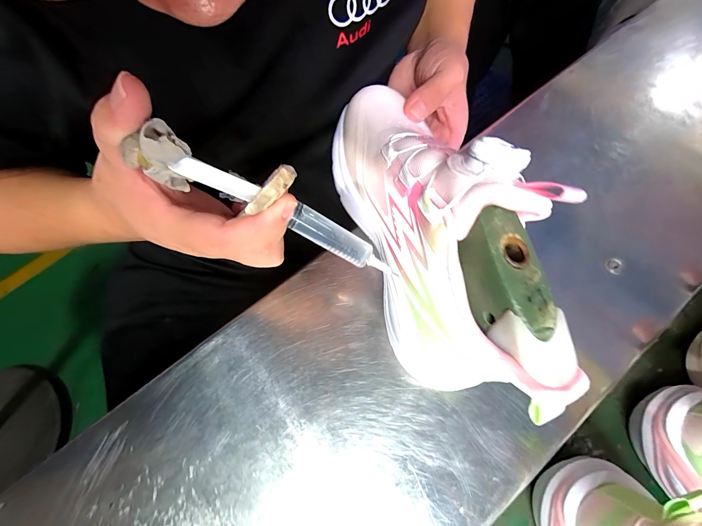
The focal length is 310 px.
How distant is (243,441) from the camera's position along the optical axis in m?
0.233

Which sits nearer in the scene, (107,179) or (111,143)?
(111,143)

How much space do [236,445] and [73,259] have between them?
3.909 ft

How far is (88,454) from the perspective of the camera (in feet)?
0.751

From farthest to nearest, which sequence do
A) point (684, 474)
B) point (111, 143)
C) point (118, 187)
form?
point (684, 474) → point (118, 187) → point (111, 143)

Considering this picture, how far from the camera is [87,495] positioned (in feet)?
0.724

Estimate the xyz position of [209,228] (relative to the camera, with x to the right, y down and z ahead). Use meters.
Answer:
(-0.074, -0.018, 0.161)

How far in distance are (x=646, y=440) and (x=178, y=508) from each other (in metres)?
0.353

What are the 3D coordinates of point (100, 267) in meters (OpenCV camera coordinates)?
(-0.885, 0.017, 1.083)

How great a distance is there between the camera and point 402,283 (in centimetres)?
20.7

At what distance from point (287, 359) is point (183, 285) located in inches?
10.72

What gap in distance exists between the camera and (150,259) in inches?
17.40

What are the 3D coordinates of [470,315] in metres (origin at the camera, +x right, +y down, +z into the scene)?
(0.064, 0.028, 0.166)

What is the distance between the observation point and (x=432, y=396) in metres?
0.239

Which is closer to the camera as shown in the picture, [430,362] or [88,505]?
[430,362]

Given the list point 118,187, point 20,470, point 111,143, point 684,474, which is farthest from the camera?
point 20,470

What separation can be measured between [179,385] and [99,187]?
0.158 m

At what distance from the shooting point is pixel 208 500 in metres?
0.219

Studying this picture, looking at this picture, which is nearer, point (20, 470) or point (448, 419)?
point (448, 419)

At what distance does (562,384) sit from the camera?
13.8 centimetres

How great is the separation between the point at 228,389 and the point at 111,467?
0.096 metres

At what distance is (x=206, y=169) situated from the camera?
6.41 inches

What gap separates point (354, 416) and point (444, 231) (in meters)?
0.161
